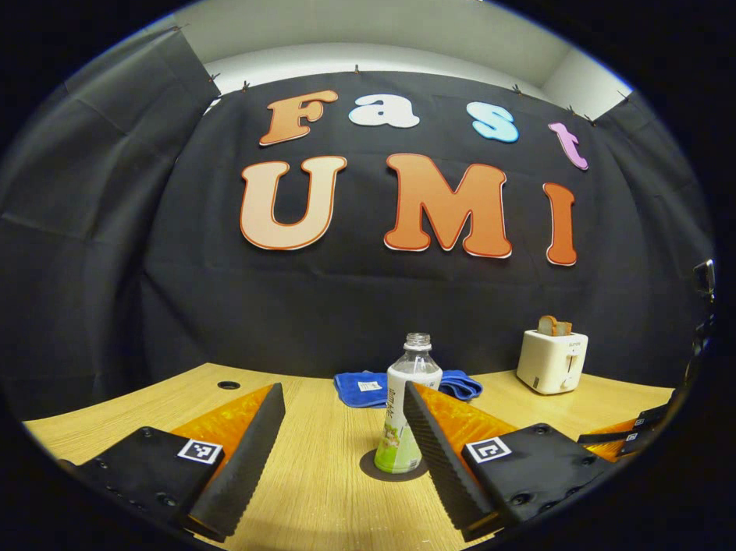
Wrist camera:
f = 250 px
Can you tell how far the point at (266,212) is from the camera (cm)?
about 58.9 cm
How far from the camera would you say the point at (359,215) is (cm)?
about 58.7 cm
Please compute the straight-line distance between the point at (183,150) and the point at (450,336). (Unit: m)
about 1.130 m
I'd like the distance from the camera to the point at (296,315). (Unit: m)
about 0.571 m
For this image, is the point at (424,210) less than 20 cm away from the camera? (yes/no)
no
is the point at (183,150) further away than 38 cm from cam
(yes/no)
yes
